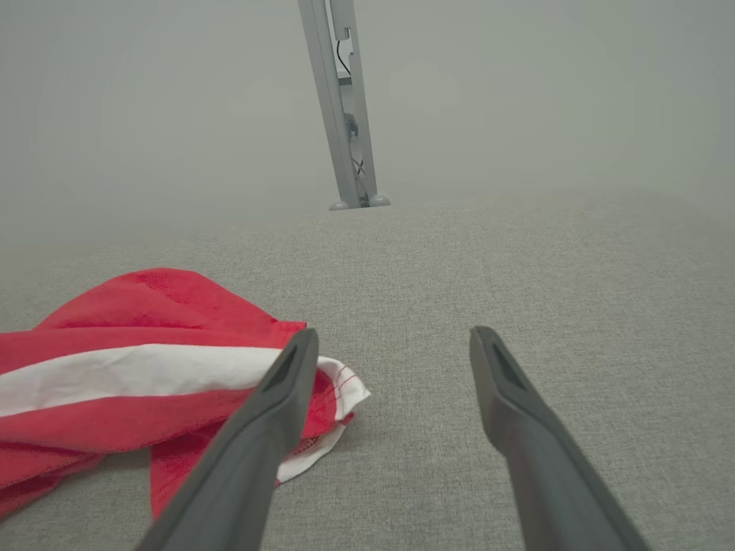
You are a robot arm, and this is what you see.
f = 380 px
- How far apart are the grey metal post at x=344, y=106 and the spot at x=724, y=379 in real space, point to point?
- Approximately 23.8 inches.
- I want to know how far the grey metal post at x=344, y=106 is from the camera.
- Approximately 25.2 inches.
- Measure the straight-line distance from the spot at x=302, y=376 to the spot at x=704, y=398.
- Approximately 8.7 inches.
